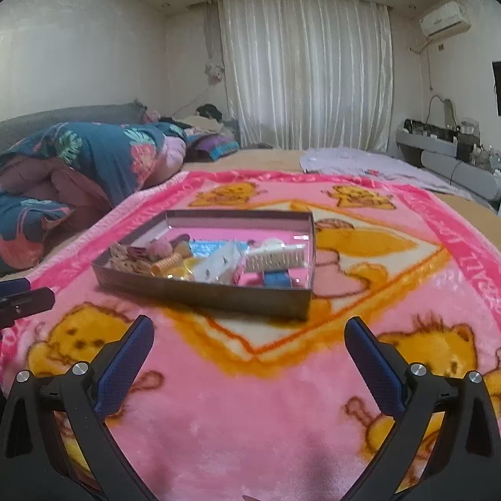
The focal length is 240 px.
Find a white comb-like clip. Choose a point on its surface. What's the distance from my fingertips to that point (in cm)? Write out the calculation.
Where the fingertips would meet: pixel (250, 318), depth: about 12.9 cm
White comb-like clip: pixel (273, 258), depth: about 26.1 cm
Forward = object depth - fingertip depth = 26.1 - 12.9 = 13.2 cm
Right of the fingertips: about 2.7 cm
Down from the fingertips: about -3.1 cm
Straight-line distance = sqrt(forward^2 + right^2 + down^2) = sqrt(13.2^2 + 2.7^2 + (-3.1)^2) = 13.8 cm
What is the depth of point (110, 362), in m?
0.07
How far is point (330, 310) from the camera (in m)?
0.25
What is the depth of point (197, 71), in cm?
223.2
